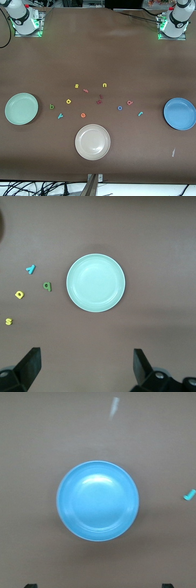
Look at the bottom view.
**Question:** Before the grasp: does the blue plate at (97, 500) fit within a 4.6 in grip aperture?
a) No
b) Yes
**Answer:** a)

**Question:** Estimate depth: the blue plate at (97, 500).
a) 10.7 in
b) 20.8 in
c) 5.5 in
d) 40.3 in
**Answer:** b)

